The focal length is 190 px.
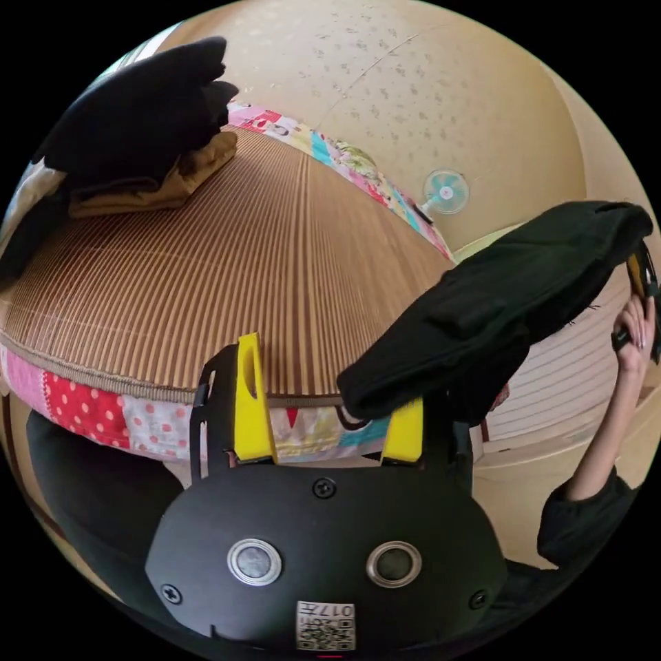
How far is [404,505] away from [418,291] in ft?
1.91

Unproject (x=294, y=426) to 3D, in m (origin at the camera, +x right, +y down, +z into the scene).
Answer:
(-0.044, 0.098, 0.200)

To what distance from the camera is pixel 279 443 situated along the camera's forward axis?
190 millimetres

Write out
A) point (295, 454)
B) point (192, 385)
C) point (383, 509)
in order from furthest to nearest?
point (295, 454), point (192, 385), point (383, 509)

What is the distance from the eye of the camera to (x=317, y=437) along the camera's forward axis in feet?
0.71

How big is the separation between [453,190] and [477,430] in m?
2.65

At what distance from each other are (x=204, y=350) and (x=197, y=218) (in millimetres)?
203

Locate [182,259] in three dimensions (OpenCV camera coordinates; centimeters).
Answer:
(-18.1, -9.4, 17.9)

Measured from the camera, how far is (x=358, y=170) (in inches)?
32.81

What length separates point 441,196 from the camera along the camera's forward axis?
1097 millimetres

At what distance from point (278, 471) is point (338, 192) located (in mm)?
689

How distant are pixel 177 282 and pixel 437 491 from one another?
26.3cm

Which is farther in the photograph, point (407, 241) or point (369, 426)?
point (407, 241)

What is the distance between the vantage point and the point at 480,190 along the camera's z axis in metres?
1.19

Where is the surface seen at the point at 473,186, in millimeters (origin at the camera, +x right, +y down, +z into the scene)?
(1291, -1395, 1179)

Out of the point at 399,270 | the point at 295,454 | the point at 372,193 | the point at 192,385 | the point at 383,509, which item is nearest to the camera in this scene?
the point at 383,509

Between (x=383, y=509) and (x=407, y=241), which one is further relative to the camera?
(x=407, y=241)

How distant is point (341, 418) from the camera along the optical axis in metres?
0.24

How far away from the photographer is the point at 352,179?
0.69 m

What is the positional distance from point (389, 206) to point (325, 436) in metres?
1.01

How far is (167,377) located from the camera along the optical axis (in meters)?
0.13

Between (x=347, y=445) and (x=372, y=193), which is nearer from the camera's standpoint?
(x=347, y=445)

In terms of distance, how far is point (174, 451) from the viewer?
0.430 ft
